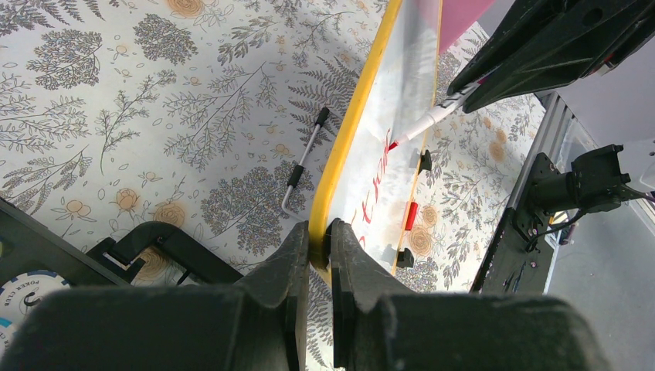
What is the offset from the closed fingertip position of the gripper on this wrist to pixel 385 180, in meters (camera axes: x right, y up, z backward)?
(0.042, 0.025, -0.090)

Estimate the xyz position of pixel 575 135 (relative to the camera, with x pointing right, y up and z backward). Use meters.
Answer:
(0.558, 0.122, -0.745)

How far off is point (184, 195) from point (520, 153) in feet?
1.936

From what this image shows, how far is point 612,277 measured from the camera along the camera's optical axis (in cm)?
66.0

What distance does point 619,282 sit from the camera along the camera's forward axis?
2.188 feet

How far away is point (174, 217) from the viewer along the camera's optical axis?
314 millimetres

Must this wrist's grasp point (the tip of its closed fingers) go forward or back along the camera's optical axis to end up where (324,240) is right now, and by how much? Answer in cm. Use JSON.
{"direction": "back", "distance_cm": 2.2}

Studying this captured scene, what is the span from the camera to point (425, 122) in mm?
226

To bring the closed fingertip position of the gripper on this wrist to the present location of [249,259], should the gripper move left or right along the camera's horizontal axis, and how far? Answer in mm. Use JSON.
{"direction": "left", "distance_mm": 78}

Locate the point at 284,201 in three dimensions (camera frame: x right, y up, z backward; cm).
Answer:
(-4.9, -1.3, -37.0)

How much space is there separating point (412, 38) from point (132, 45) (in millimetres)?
283

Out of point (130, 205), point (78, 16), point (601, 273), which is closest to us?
point (130, 205)

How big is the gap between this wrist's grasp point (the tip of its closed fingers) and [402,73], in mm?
141

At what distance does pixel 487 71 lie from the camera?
0.217 metres

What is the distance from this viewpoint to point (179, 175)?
0.326 metres

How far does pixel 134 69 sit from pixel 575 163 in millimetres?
627

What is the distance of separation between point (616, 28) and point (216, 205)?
1.083 feet

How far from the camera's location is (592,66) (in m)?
0.209

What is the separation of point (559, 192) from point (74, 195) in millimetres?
658

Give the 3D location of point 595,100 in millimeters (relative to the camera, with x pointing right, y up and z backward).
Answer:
(594, 199, -733)

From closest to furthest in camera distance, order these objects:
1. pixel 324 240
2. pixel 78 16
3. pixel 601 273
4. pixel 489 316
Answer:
pixel 489 316 < pixel 324 240 < pixel 78 16 < pixel 601 273

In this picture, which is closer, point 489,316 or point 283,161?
point 489,316

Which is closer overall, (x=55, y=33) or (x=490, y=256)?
(x=55, y=33)

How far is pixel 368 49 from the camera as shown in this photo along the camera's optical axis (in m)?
0.504

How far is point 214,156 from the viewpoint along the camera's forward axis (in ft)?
1.143

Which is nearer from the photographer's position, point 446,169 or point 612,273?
point 446,169

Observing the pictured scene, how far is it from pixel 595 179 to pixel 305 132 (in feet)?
1.440
